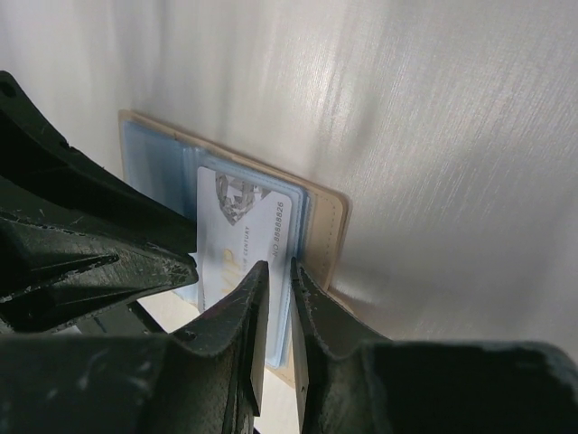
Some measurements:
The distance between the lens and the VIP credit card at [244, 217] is 6.4 in.
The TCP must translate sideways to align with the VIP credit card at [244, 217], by 0.7 in to the left.
